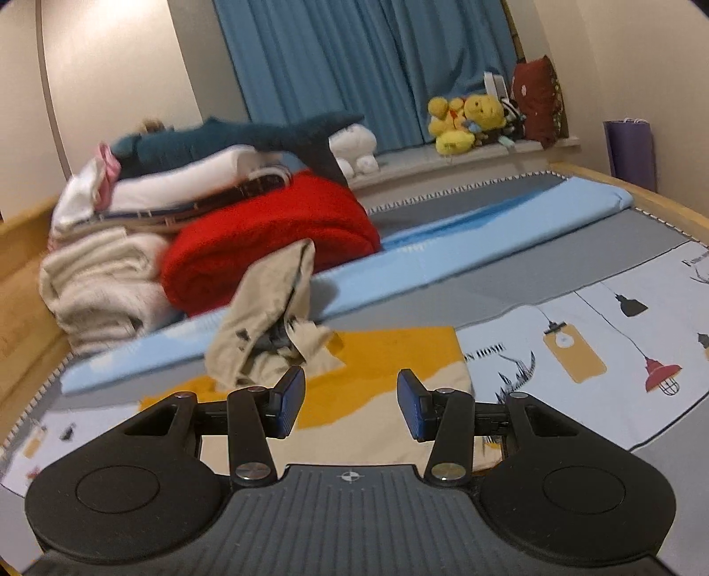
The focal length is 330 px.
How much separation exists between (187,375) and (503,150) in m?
1.311

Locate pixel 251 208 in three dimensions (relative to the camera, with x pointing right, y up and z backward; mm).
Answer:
(-246, 218, -769)

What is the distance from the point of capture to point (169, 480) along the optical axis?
0.049m

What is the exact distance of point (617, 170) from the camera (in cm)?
87.9

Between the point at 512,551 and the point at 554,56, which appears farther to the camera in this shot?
the point at 554,56

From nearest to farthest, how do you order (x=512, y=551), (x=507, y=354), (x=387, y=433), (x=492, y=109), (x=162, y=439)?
(x=512, y=551)
(x=162, y=439)
(x=387, y=433)
(x=507, y=354)
(x=492, y=109)

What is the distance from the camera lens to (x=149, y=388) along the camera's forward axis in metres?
0.641

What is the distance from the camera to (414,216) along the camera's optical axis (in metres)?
1.073

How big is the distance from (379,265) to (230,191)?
440 millimetres

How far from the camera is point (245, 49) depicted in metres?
1.440

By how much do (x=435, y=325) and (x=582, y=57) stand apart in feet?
4.445

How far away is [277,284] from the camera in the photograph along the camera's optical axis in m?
0.706

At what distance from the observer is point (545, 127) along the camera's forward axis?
1042mm

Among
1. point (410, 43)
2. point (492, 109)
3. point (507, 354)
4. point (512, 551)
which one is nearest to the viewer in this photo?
point (512, 551)

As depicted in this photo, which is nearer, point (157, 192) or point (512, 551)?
point (512, 551)

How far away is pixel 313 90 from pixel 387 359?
1685 mm

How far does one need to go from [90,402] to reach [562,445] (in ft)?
3.207

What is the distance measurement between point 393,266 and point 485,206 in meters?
0.408

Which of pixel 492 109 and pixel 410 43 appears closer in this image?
pixel 492 109

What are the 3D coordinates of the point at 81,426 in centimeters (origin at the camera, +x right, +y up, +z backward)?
(-66.1, -31.8, -56.0)

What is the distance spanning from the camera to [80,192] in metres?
0.741

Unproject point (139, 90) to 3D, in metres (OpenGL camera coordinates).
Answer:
(-0.885, 0.862, -0.967)

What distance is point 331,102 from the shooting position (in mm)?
1626
